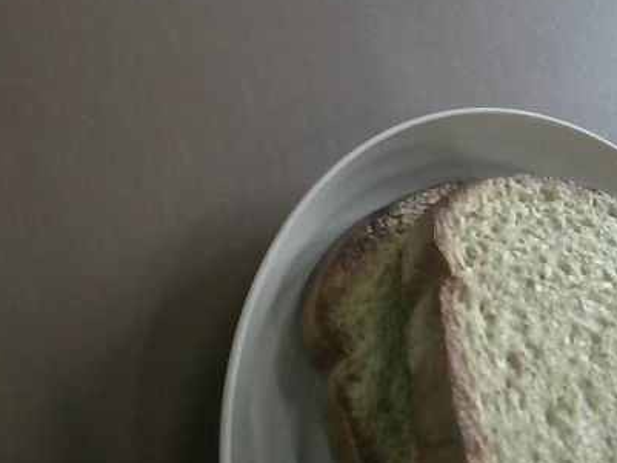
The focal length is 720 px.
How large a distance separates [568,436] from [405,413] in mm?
39

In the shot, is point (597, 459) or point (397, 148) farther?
point (397, 148)

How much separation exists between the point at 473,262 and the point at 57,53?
0.425 ft

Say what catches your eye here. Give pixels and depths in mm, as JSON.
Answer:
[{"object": "sandwich", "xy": [556, 363], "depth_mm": 181}]

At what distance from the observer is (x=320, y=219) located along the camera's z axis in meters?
0.205

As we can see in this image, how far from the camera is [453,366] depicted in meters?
0.167

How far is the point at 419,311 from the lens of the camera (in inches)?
7.05

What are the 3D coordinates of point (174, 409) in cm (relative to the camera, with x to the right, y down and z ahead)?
(-3.5, 4.7, 19.0)

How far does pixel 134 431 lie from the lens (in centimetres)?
18.5

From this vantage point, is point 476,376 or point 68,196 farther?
point 68,196

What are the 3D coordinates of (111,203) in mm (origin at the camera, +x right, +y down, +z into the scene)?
(-55, -8, 197)

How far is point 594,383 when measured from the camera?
0.183 meters

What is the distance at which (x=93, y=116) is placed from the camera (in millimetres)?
201

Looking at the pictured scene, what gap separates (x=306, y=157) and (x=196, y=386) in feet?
0.257

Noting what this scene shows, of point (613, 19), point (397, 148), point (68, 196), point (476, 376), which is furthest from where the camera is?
point (613, 19)

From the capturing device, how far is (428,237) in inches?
7.19

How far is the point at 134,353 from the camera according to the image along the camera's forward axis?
0.190 m

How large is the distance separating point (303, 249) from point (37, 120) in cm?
8.3
